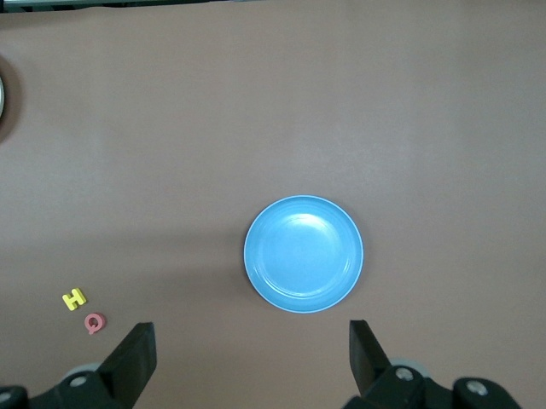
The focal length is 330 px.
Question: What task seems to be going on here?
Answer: The gripper may be about to pick up small letter-shaped pieces or place them on a plate, but it isn't holding anything visible yet.

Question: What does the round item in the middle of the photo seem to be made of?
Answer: Smooth, shiny plastic

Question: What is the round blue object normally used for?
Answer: Serving or holding food

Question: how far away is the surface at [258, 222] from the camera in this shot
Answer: 56 cm.

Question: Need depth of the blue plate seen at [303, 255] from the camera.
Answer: 57 cm.

